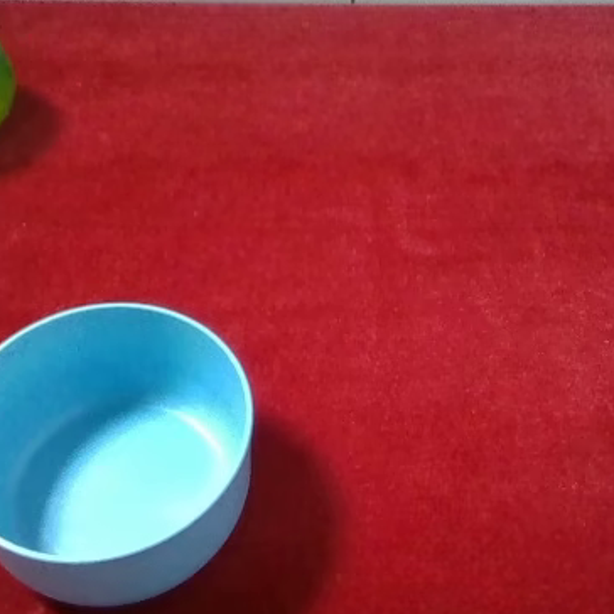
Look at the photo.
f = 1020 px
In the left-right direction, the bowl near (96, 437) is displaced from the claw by 8 cm left.
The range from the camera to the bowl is 43 cm.
